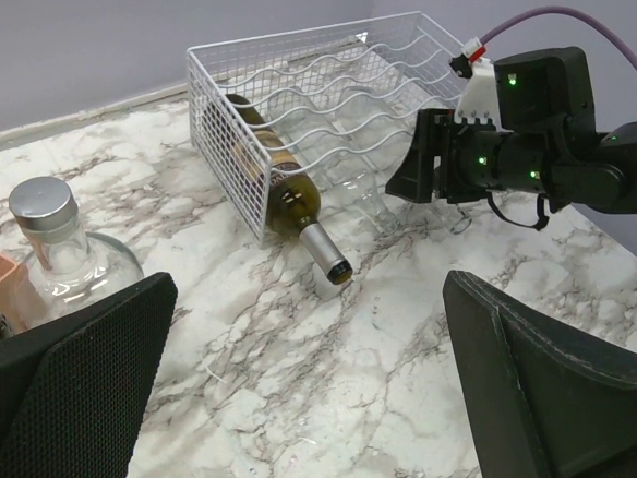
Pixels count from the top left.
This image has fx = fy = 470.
The arm's lateral step to align the jaws with the olive-green bottle at 293,202 is 3.3 cm to the left.
